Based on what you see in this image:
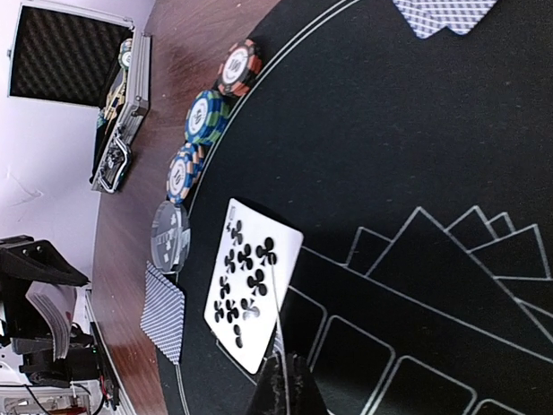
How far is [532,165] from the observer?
71 millimetres

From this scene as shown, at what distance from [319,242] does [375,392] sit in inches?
2.72

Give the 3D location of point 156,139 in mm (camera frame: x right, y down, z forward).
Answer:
(-133, -75, 314)

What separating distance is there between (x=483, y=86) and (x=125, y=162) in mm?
399

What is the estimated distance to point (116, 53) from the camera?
452mm

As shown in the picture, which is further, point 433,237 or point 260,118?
point 260,118

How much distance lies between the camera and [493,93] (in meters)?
0.08

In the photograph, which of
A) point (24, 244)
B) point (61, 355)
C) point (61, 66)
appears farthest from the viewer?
point (61, 66)

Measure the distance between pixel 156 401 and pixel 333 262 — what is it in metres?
0.28

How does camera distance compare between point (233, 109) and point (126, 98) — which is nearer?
point (233, 109)

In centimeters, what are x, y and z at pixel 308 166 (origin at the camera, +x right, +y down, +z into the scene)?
(1.5, -1.9, 14.2)

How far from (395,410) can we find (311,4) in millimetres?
210

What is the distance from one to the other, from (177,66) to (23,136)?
421 mm

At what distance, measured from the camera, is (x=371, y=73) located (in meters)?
0.12

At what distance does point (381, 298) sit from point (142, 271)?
0.27m

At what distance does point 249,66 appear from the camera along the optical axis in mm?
173

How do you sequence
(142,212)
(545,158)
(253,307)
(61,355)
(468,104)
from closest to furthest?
(545,158) → (468,104) → (253,307) → (61,355) → (142,212)

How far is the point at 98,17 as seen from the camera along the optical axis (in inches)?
14.70

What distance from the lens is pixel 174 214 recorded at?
228mm

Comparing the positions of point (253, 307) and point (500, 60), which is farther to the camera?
point (253, 307)

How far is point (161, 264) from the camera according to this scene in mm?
236

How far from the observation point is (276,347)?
140 mm

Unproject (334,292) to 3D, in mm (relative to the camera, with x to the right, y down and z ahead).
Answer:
(24, 36, 123)
